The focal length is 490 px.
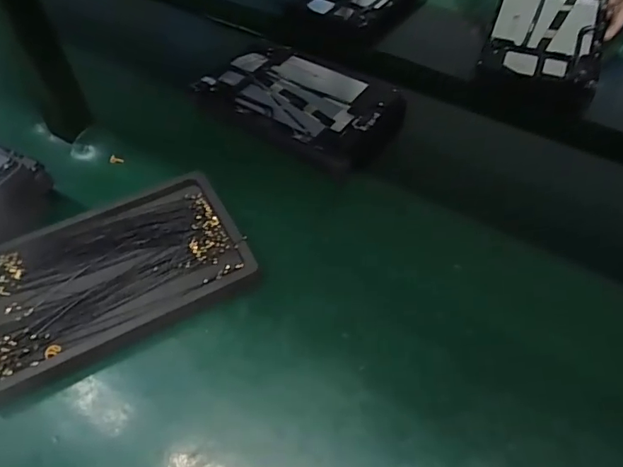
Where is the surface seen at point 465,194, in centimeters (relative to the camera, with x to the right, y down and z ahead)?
(22.5, -5.7, 70.8)

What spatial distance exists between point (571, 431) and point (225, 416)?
0.912ft

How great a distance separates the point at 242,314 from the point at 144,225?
145 millimetres

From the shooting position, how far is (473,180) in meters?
0.707

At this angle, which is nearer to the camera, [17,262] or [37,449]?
[37,449]

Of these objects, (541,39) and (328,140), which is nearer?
(328,140)

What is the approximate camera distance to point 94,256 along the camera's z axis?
1.576 ft

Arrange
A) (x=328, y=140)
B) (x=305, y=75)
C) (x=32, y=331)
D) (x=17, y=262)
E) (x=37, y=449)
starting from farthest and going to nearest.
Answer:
1. (x=305, y=75)
2. (x=328, y=140)
3. (x=17, y=262)
4. (x=32, y=331)
5. (x=37, y=449)

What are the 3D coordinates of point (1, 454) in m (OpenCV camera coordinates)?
(-0.242, 0.172, 0.387)

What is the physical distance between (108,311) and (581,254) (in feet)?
2.146

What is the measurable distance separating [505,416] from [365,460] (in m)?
0.119

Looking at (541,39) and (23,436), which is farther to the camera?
(541,39)

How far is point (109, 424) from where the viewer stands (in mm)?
391

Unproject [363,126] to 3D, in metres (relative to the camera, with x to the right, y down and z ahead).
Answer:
(0.063, -0.131, 0.589)

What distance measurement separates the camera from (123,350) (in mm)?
428

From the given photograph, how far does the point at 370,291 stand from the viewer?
1.548 feet

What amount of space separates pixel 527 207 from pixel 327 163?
0.917 ft

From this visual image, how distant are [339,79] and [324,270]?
300mm

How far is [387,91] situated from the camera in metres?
0.633

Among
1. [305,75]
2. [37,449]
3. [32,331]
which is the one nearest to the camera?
[37,449]

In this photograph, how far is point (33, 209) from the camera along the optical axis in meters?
0.512

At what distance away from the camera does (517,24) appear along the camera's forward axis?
0.700 m

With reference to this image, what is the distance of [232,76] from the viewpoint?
2.142 feet
